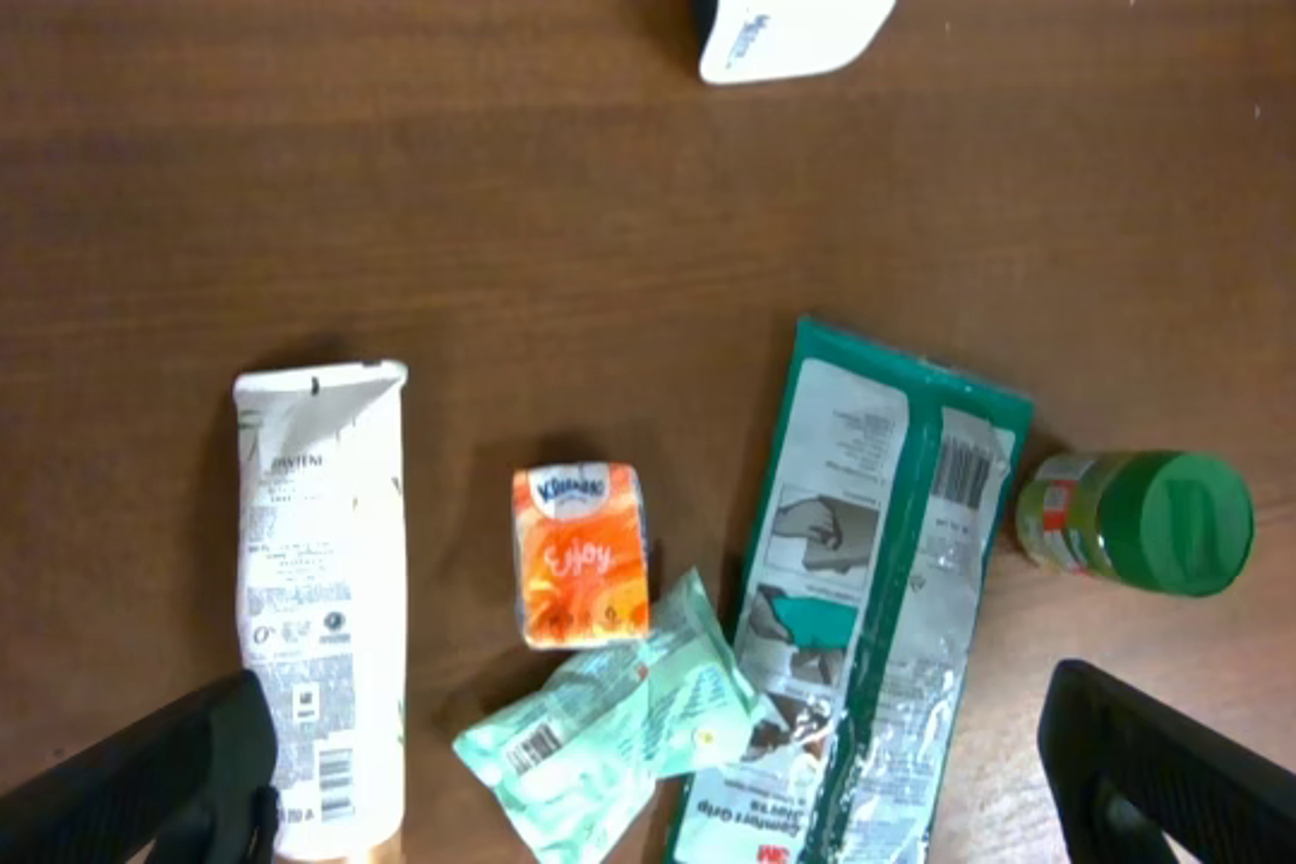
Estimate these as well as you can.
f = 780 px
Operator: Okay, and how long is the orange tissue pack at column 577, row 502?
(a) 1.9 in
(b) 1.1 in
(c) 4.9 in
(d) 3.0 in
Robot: d
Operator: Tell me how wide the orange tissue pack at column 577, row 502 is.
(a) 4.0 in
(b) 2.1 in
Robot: b
